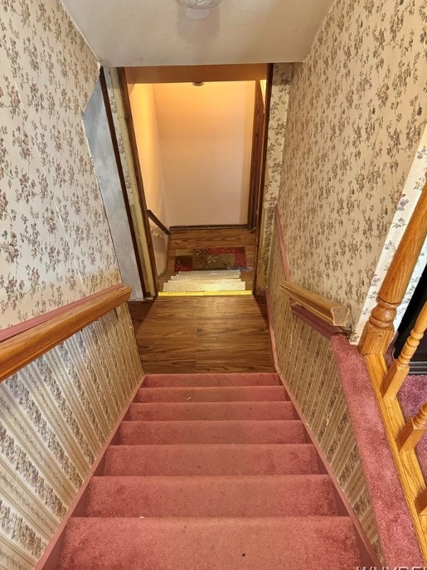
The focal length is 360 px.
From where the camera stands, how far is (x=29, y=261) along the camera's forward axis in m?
1.11

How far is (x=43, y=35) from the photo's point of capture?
4.26 ft

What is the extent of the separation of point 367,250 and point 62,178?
120 centimetres

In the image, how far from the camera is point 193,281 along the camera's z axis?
484 cm

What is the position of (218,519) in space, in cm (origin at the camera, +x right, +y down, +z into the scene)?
(2, 85, 133)

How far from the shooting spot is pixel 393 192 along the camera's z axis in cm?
108

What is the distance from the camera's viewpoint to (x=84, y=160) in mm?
1714

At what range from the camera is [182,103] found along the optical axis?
535 cm

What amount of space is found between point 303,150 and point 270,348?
1918mm

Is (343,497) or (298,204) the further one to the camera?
(298,204)

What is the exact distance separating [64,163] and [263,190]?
216cm

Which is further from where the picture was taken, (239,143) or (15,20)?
(239,143)

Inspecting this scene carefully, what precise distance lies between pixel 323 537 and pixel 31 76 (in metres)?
1.88

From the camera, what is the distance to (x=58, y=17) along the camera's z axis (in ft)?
4.74

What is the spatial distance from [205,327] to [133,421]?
1670 mm

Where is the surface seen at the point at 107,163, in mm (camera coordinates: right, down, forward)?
(-911, -1040, 3027)

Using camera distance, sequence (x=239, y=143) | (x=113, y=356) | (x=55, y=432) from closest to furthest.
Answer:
(x=55, y=432)
(x=113, y=356)
(x=239, y=143)

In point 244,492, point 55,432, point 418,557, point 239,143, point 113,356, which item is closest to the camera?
point 418,557

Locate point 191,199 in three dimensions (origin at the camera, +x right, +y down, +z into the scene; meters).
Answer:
(-0.41, -1.54, 6.41)

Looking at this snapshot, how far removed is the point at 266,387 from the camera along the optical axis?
269 centimetres

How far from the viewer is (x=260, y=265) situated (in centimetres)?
392

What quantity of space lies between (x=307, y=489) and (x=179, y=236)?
537 centimetres

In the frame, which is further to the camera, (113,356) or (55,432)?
(113,356)
